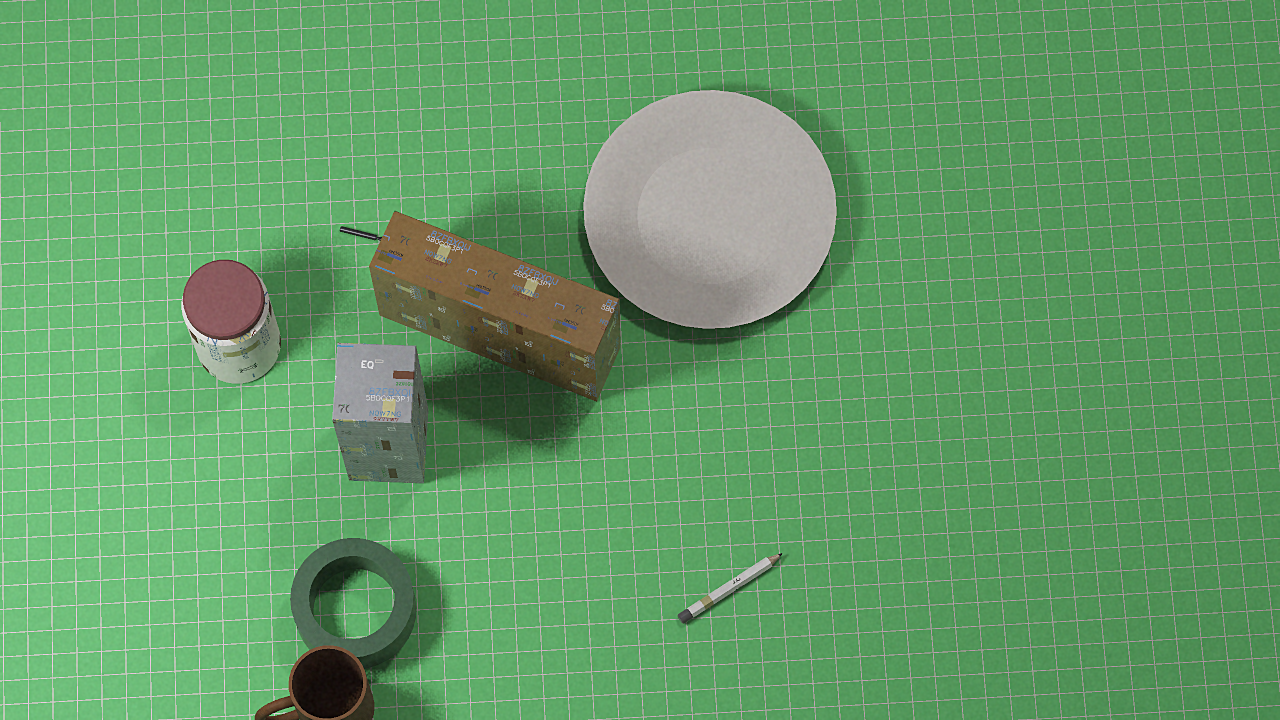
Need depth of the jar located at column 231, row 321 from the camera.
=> Roughly 11.0 feet.
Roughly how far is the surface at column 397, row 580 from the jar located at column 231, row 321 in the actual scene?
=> Roughly 0.9 feet.
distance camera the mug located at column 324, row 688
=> Roughly 11.1 feet.
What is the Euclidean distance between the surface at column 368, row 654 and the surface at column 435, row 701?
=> Roughly 0.3 feet.
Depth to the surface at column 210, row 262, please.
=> Roughly 11.0 feet.
